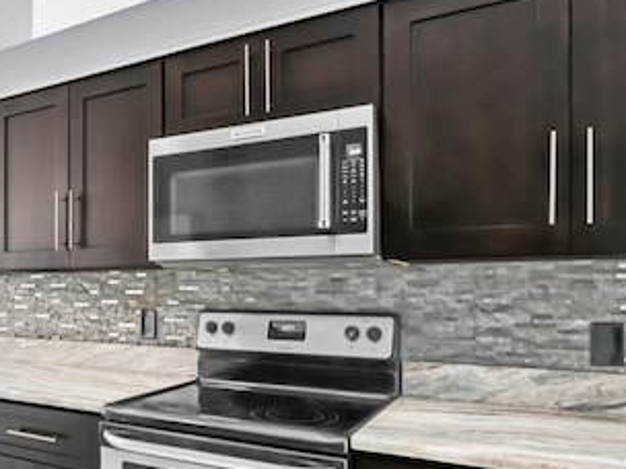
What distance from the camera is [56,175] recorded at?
2.49 metres

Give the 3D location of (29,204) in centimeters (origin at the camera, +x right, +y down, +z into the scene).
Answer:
(-123, -13, 255)

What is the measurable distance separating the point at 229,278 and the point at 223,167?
0.54 m

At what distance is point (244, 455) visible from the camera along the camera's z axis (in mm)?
1578

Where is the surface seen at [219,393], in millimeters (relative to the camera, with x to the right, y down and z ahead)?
(-335, 562, 2128)

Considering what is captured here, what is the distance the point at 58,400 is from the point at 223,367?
2.14 feet

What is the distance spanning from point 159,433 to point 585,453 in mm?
1042

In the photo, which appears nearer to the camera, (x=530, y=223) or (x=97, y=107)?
(x=530, y=223)

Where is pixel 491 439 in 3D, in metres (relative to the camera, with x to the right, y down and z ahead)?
(0.41, 0.49, 1.55)

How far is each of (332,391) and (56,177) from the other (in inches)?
55.8

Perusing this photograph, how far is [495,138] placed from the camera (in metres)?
1.84

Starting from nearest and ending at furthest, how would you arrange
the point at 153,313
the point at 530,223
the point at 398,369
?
the point at 530,223 < the point at 398,369 < the point at 153,313

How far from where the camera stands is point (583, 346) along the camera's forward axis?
1.98 m

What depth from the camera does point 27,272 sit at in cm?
272

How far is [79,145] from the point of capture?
96.2 inches

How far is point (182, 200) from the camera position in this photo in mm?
2150

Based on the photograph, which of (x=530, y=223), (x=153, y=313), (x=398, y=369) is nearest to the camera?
(x=530, y=223)

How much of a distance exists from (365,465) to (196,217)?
1.02 metres

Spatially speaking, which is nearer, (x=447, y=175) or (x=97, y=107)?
(x=447, y=175)

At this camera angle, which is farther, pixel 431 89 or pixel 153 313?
pixel 153 313

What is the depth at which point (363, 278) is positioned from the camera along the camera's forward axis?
88.5 inches

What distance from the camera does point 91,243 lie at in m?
2.39
